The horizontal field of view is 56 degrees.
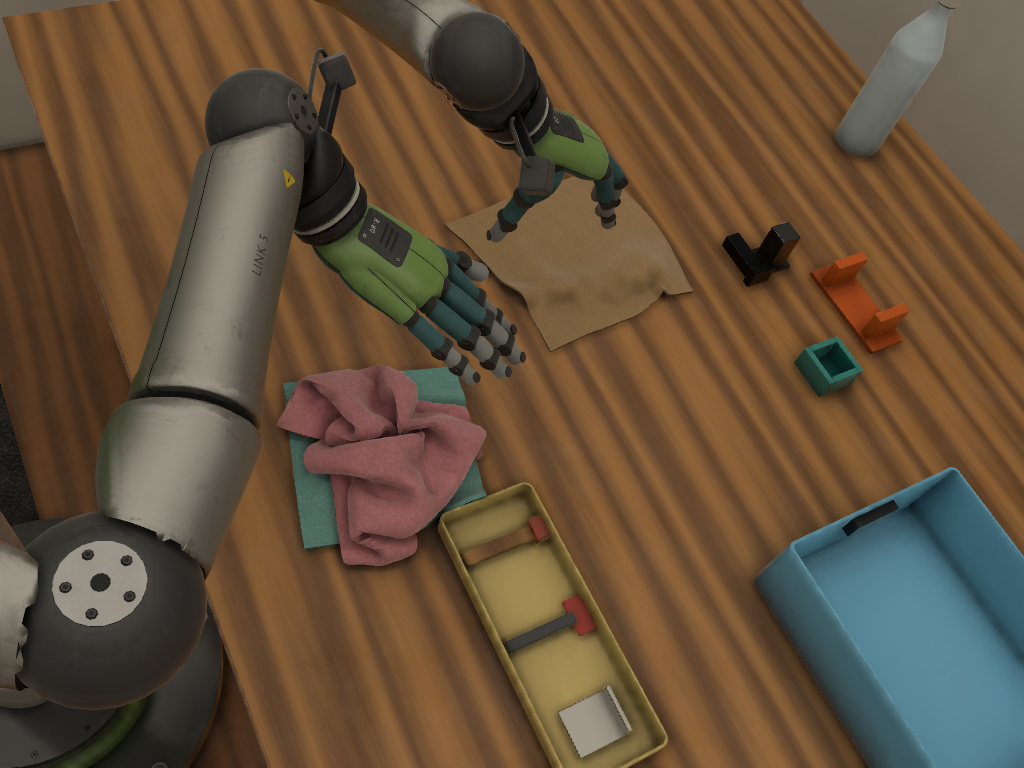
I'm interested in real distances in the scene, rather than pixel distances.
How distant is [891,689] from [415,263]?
69.0cm

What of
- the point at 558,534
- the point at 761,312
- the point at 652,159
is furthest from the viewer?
the point at 652,159

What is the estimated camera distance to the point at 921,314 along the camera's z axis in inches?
51.47

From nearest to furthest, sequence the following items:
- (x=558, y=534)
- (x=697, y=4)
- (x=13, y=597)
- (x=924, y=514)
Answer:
(x=13, y=597) < (x=558, y=534) < (x=924, y=514) < (x=697, y=4)

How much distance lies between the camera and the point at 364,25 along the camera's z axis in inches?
31.94

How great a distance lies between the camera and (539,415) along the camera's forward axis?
1114 millimetres

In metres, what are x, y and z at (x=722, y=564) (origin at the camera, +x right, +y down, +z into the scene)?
(0.232, 0.199, 1.055)

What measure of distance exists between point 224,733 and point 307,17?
1130 millimetres

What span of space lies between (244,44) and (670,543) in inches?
35.62

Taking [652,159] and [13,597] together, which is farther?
[652,159]

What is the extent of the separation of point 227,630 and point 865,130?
3.667 feet

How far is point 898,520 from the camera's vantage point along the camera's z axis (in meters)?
1.121

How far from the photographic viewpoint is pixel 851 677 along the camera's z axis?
3.088ft

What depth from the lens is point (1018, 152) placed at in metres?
1.733

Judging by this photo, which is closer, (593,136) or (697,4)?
(593,136)

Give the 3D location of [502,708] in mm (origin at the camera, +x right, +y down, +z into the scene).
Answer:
(-9, 315, 931)

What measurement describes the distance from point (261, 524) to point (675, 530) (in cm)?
44.7

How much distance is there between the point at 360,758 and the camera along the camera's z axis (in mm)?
884

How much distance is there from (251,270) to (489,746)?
0.558m

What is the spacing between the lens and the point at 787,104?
58.79 inches

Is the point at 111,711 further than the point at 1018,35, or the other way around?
the point at 1018,35

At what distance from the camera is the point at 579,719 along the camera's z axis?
0.931m

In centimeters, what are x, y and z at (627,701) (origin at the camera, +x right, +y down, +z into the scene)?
(11.5, 31.6, 95.3)
